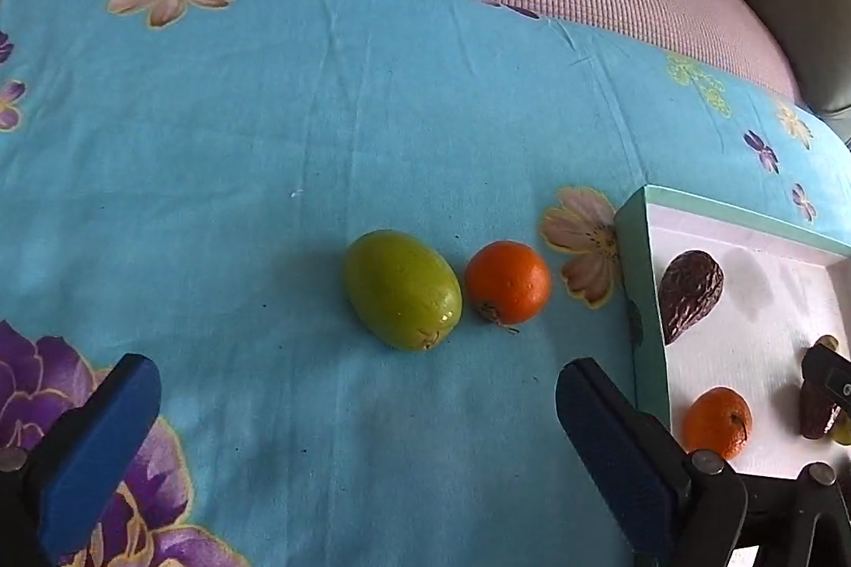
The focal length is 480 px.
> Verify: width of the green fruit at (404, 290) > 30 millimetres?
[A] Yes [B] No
A
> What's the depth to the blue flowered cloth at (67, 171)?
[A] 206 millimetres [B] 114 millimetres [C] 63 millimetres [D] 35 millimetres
A
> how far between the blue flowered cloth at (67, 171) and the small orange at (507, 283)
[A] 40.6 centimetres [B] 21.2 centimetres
B
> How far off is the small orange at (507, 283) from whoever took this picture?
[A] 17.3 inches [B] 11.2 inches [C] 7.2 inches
C
